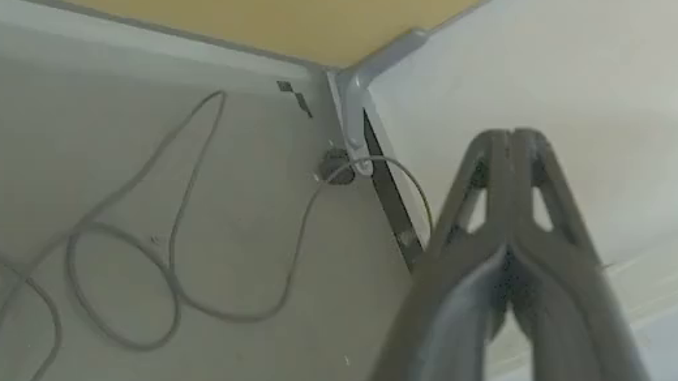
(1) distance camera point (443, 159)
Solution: Approximately 119.1 centimeters.
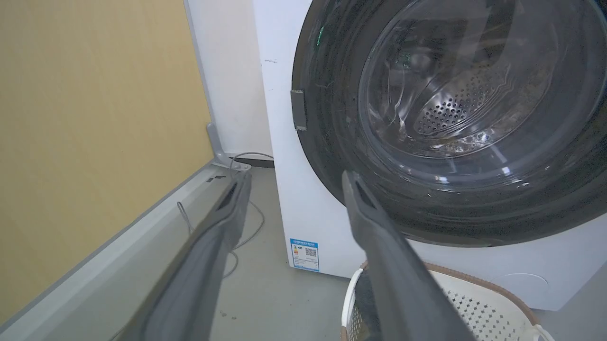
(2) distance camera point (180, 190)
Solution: Approximately 97.9 centimeters.
